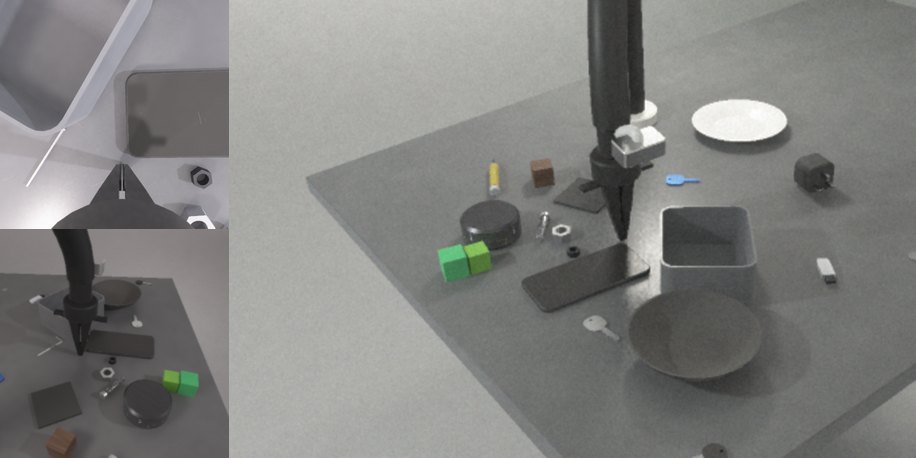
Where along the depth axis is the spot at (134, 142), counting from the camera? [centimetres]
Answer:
about 16.0 centimetres
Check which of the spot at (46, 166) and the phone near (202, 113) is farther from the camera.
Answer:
the spot at (46, 166)
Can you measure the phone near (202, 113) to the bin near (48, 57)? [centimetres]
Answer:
about 14.4 centimetres
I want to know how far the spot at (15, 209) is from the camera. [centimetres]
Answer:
about 18.7 centimetres
